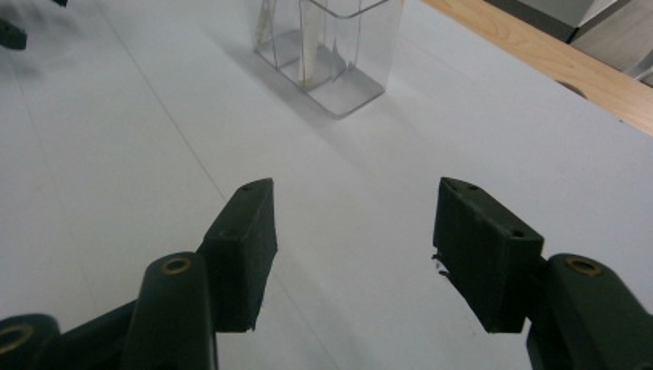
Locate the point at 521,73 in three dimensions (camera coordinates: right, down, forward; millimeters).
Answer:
(181, -103, 308)

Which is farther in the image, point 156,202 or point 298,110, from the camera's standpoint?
point 298,110

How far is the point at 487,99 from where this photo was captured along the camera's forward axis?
28.8cm

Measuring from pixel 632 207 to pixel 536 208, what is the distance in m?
0.068

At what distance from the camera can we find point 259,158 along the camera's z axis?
0.249 meters

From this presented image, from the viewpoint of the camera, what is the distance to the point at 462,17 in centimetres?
39.8

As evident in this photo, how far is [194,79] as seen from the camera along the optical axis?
0.298 meters

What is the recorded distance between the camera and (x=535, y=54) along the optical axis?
14.04 inches

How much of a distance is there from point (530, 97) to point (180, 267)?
318 millimetres

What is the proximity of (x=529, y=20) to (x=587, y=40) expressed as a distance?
0.250 meters

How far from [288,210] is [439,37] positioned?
0.245m

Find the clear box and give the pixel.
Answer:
(331,47)

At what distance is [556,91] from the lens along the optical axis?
11.59 inches

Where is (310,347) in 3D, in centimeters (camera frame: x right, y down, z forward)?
(-0.8, 8.7, 17.9)

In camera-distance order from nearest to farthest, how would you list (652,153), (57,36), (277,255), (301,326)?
(301,326)
(277,255)
(652,153)
(57,36)

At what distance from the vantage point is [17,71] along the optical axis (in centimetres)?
30.1

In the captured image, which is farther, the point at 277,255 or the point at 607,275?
the point at 277,255

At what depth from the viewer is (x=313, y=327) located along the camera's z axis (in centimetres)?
18.4
